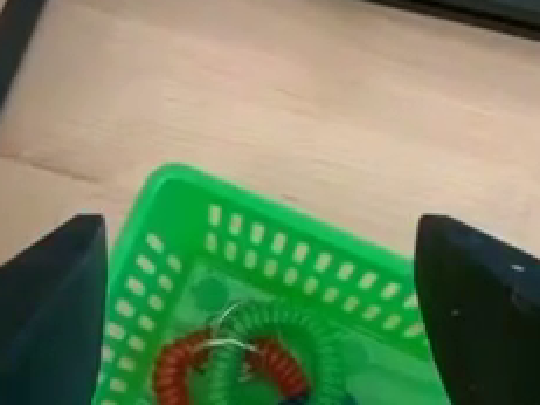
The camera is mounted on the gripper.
closest to lens, the spot at pixel column 372, row 33 or the green bin at pixel column 160, row 265 - the green bin at pixel column 160, row 265
closest to lens, the spot at pixel column 452, row 10 or the spot at pixel column 522, row 272 - the spot at pixel column 522, row 272
closest to lens, the spot at pixel column 417, row 167 or the spot at pixel column 377, row 275 - the spot at pixel column 377, row 275
camera-to-spot at pixel column 85, row 62 distance - 290 millimeters
the spot at pixel column 377, row 275–the green bin at pixel column 160, row 265 distance - 69 millimeters
point-to-point distance the spot at pixel column 85, row 62–the spot at pixel column 515, row 172 - 167 millimeters
the spot at pixel column 452, row 10 to the spot at pixel column 372, row 33 straight line - 32 millimeters
depth reading for the spot at pixel column 515, row 172 - 287 millimeters
